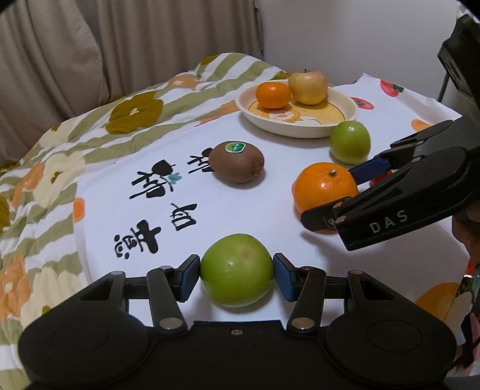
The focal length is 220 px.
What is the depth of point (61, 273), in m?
0.396
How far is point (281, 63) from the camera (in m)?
1.214
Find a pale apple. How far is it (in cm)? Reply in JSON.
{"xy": [309, 85], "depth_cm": 31.5}
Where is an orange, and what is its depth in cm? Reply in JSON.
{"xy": [274, 95], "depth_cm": 32.2}
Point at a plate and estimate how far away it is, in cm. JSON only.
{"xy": [340, 111], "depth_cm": 33.3}
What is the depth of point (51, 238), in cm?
46.8
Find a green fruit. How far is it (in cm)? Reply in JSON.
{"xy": [237, 265], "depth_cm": 13.1}
